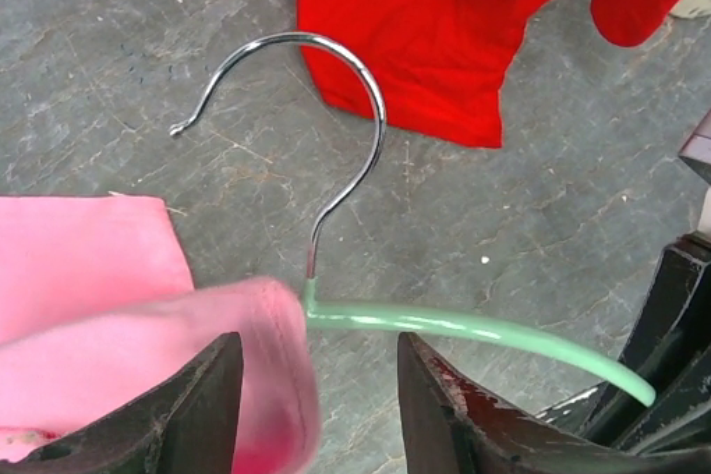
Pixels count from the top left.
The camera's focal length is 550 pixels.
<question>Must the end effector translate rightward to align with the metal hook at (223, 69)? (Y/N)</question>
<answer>N.</answer>
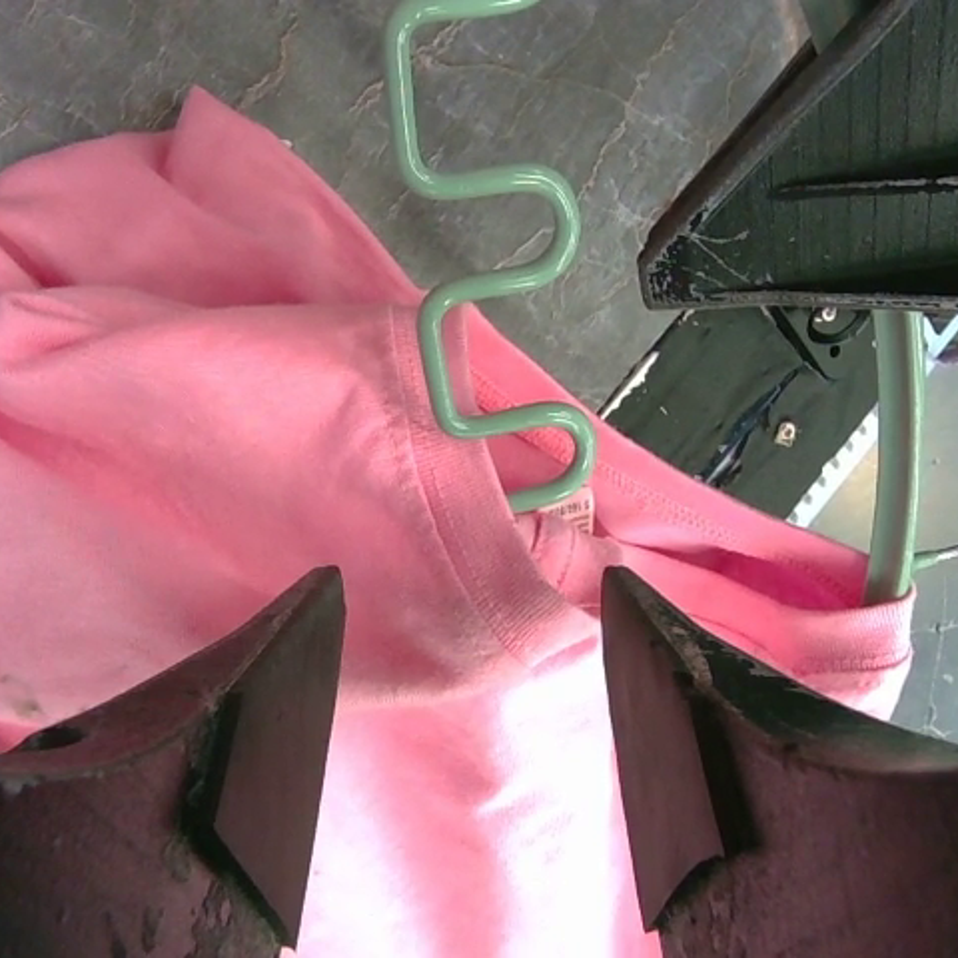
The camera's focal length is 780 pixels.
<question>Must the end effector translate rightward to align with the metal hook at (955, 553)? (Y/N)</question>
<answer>Y.</answer>
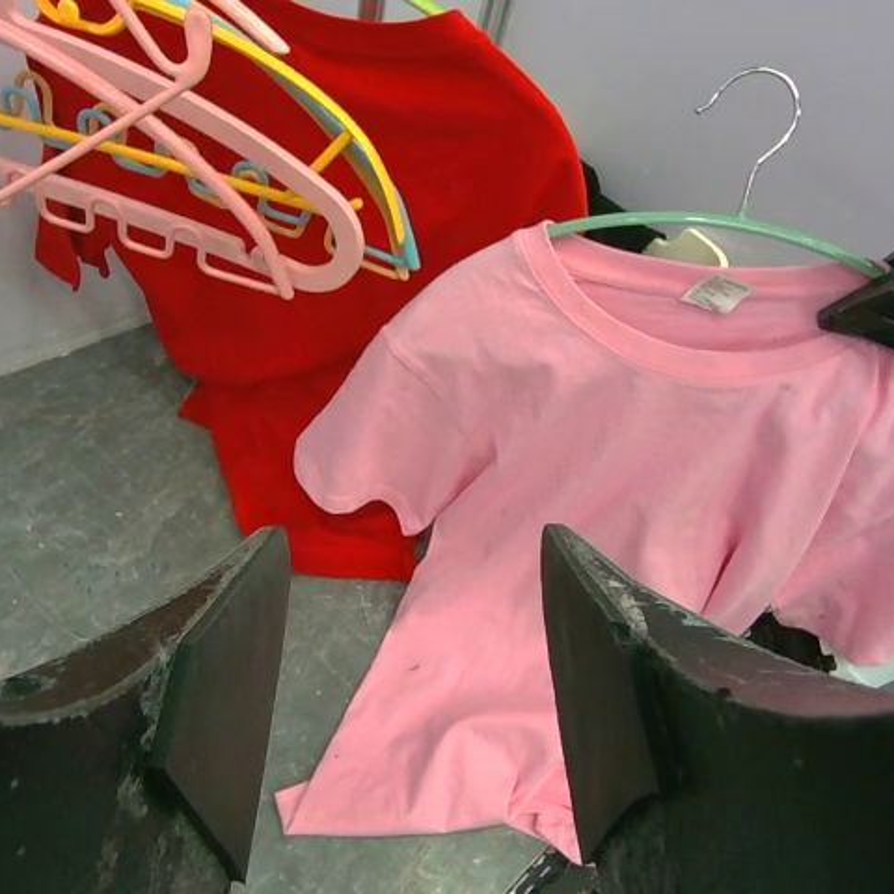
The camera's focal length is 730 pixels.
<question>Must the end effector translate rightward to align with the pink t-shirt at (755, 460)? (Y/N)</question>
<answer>Y.</answer>
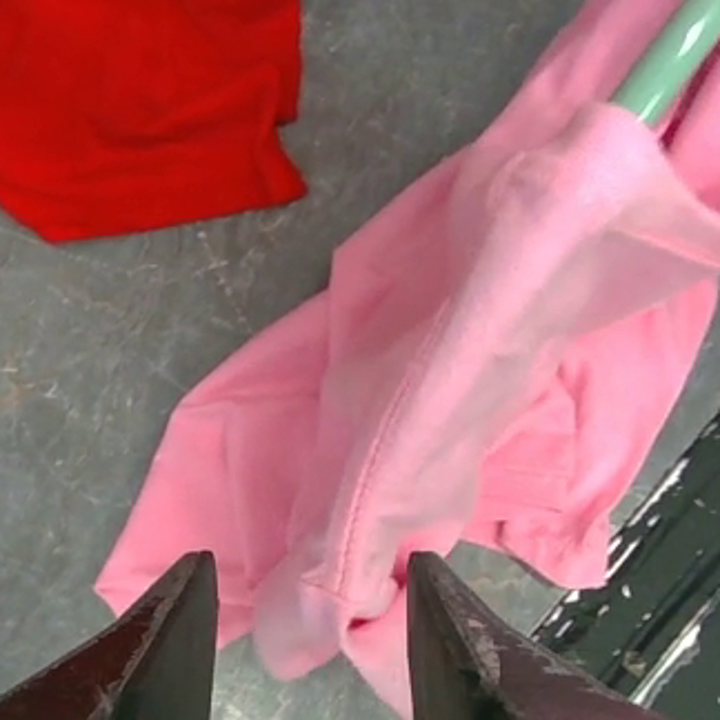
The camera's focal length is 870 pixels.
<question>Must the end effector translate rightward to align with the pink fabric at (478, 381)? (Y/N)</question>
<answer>Y.</answer>
